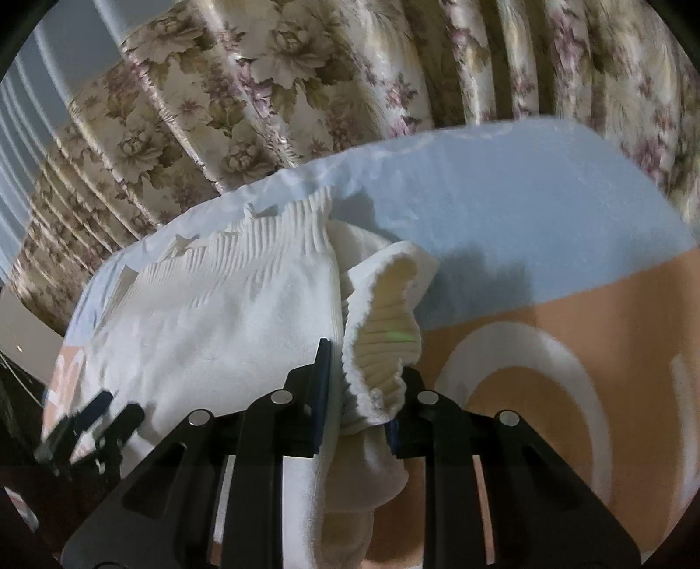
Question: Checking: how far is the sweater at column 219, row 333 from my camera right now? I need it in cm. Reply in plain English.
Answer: From the viewpoint of this photo, the sweater at column 219, row 333 is 18.0cm away.

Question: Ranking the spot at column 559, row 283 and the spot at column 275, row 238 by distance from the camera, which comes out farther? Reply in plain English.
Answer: From the camera's viewpoint, the farther of the spot at column 559, row 283 and the spot at column 275, row 238 is the spot at column 275, row 238.

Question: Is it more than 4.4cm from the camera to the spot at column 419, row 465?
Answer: yes

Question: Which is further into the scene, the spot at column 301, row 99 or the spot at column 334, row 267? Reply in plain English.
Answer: Looking at the spot at column 301, row 99 and the spot at column 334, row 267, the one further back is the spot at column 301, row 99.

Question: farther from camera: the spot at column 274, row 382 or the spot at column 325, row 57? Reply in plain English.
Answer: For the spot at column 274, row 382 versus the spot at column 325, row 57, the deeper object is the spot at column 325, row 57.

